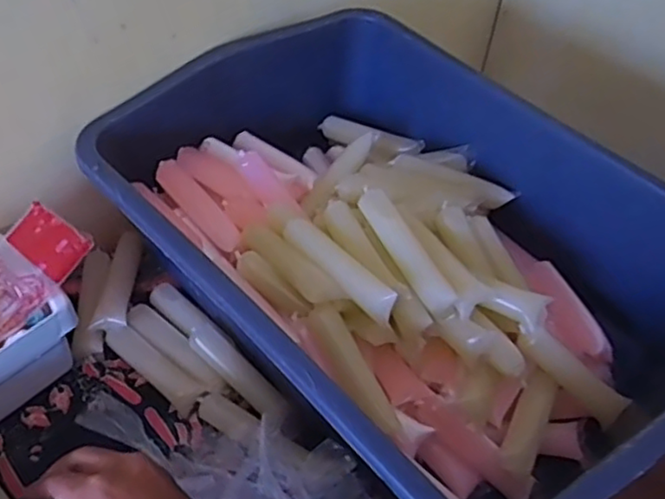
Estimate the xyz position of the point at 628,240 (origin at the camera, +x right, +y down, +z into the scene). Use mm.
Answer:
(256, -6, 590)

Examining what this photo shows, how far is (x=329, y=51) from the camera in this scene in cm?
70.7

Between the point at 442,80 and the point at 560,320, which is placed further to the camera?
the point at 442,80

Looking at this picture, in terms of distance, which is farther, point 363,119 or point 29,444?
point 363,119

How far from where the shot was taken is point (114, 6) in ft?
1.78

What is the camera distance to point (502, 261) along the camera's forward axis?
0.58 meters

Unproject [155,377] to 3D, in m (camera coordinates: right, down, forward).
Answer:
(-0.153, 0.111, 0.552)

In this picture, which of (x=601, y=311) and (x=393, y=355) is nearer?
(x=393, y=355)

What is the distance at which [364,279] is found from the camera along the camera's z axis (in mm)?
495

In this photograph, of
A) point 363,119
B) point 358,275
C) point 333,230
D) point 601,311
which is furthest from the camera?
point 363,119

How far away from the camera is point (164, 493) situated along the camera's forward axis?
39.0 cm

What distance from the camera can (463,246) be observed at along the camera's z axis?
56.4 centimetres

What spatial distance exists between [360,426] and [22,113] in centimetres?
36.4

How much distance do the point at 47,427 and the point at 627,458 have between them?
43.3 centimetres

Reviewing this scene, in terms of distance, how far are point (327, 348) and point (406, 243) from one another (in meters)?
0.11

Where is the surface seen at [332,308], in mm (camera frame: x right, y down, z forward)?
(-1, 47, 509)

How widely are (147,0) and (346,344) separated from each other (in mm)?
330

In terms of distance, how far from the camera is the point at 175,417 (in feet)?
1.78

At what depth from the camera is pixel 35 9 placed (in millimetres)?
495

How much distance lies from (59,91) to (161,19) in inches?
4.33

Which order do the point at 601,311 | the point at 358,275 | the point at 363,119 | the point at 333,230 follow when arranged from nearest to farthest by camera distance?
the point at 358,275, the point at 333,230, the point at 601,311, the point at 363,119

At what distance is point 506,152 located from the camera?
0.64 m

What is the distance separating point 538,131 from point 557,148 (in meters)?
0.02
